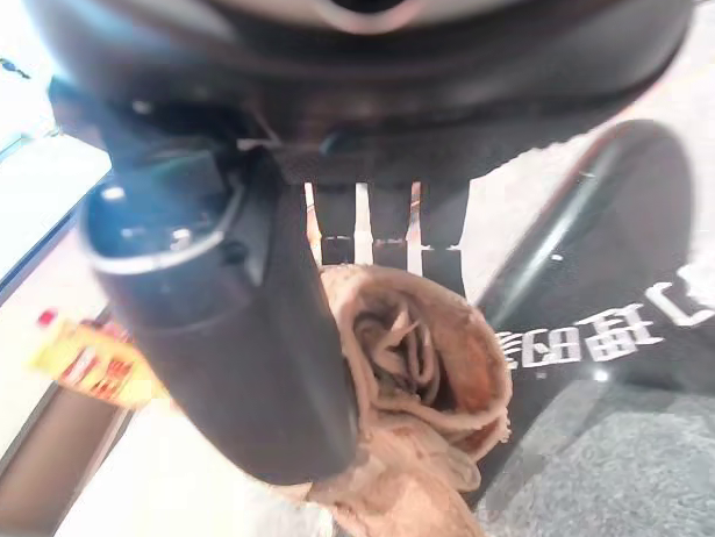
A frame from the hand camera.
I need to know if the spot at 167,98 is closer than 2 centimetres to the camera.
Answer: No.
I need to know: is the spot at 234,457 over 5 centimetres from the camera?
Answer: Yes.
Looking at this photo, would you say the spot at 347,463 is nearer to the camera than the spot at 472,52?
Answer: No.
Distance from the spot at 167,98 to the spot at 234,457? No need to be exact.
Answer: Approximately 6 centimetres.
